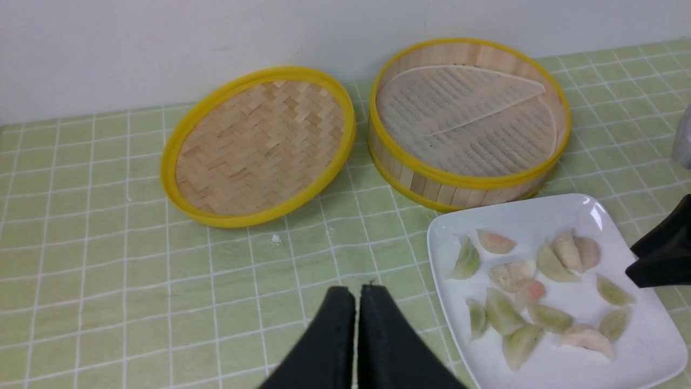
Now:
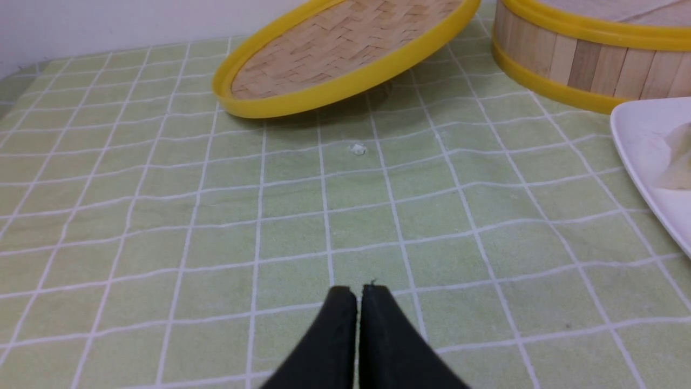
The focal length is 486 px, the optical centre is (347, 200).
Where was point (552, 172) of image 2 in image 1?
[394, 262]
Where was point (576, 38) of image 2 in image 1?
[413, 170]
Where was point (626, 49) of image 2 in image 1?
[440, 184]
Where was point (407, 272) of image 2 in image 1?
hidden
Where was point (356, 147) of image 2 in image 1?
[274, 238]
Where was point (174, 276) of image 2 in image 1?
[167, 354]
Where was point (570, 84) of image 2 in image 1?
[411, 190]
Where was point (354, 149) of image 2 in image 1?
[273, 241]
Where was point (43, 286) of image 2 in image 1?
[79, 365]
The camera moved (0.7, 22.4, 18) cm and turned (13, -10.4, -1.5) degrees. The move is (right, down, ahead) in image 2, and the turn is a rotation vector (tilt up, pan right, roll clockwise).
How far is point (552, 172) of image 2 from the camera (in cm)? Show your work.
Same point in image 1: (394, 262)
Lens distortion: small
Corrected for the turn = (394, 262) rotated by (-13, 10.4, 1.5) degrees = (488, 387)
Parallax in y = 387 - 172 = 215 px
Pixels from centre = 387 - 200 = 187 px
Depth = (focal length * move down - pixels from centre * move ahead) / parallax = (486 * 22.4 - 187 * 18) / 215 = (10886.4 - 3366) / 215 = 7520.4 / 215 = 35.0 cm
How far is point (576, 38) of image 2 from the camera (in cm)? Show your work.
Same point in image 1: (413, 170)
Lens distortion: small
Corrected for the turn = (413, 170) rotated by (-13, 10.4, 1.5) degrees = (507, 286)
Parallax in y = 286 - 38 = 248 px
Pixels from centre = 286 - 200 = 86 px
Depth = (focal length * move down - pixels from centre * move ahead) / parallax = (486 * 22.4 - 86 * 18) / 248 = (10886.4 - 1548) / 248 = 9338.4 / 248 = 37.7 cm
